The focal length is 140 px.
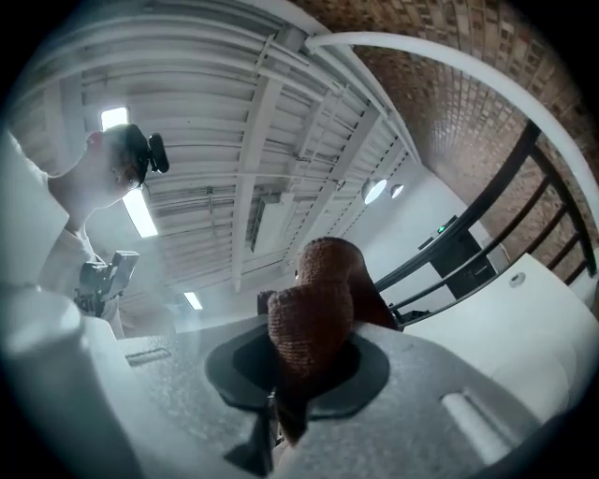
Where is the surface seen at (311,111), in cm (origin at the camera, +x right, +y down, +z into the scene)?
(12.8, -168.2, 145.8)

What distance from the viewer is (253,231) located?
292.8 centimetres

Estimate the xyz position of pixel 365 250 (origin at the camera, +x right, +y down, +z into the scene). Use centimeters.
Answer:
(296.1, 41.9, 620.9)

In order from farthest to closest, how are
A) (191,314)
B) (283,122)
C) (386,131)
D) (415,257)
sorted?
(191,314) → (386,131) → (283,122) → (415,257)

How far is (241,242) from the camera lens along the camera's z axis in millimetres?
2514

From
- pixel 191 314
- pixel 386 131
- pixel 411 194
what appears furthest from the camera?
pixel 411 194

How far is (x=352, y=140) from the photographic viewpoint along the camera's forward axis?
2.229 meters

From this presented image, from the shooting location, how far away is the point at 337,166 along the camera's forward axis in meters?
2.619

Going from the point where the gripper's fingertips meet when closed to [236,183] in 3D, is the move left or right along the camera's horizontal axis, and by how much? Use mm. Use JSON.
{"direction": "left", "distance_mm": 924}

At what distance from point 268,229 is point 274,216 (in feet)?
1.099

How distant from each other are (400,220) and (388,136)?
328.4 centimetres

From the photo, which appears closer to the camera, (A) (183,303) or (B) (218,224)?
(B) (218,224)

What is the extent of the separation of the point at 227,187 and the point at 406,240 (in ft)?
19.834

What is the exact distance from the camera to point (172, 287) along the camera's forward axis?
8.724 ft

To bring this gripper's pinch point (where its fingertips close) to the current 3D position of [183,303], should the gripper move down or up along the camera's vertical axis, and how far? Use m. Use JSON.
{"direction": "down", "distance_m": 1.569}

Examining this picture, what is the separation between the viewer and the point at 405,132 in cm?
202.8

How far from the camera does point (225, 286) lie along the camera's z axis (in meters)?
4.208

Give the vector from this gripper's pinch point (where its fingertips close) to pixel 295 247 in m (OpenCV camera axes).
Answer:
(-0.181, 0.142, 4.263)

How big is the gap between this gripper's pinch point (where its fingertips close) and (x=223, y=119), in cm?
188.4

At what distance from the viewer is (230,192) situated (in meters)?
1.914

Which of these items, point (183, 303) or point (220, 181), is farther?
point (183, 303)

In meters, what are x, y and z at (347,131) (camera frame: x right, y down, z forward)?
(0.830, -1.970, 2.099)

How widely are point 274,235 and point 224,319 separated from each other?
3.171 metres

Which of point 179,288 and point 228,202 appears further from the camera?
point 179,288

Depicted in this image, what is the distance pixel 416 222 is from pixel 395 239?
110.5 cm

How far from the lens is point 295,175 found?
1.907 m

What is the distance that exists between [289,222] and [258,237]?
0.695 meters
